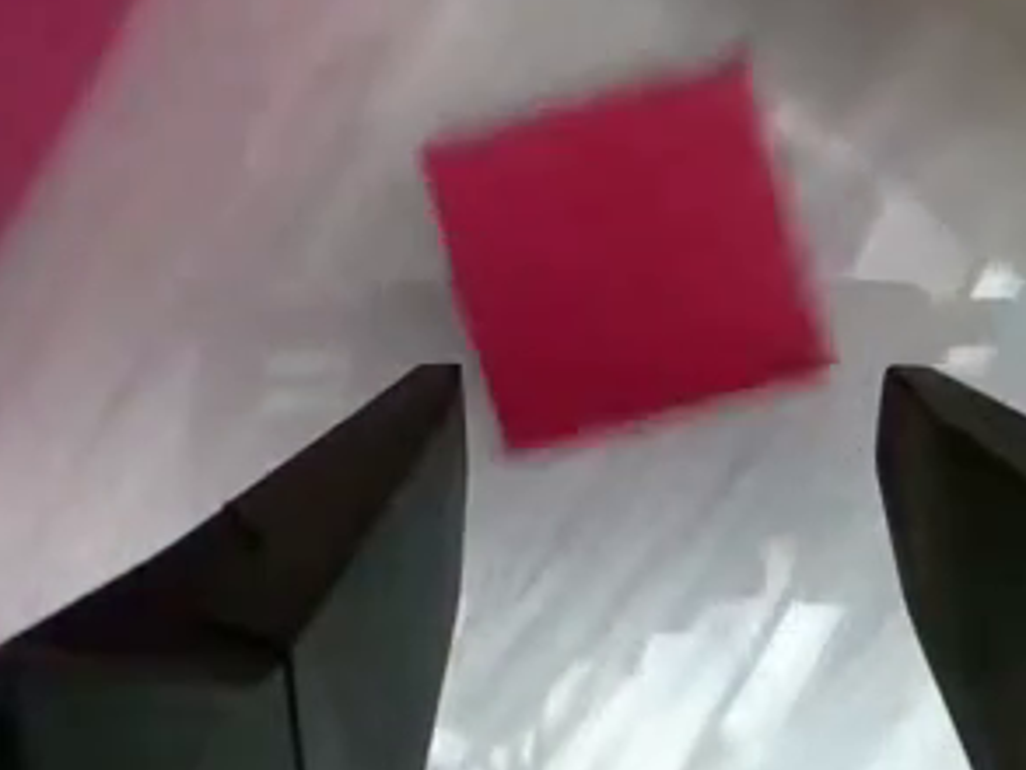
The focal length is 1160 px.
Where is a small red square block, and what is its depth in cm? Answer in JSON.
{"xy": [600, 239], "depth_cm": 11.3}
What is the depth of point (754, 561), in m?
0.133
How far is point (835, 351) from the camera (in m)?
0.133
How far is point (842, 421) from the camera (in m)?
0.133
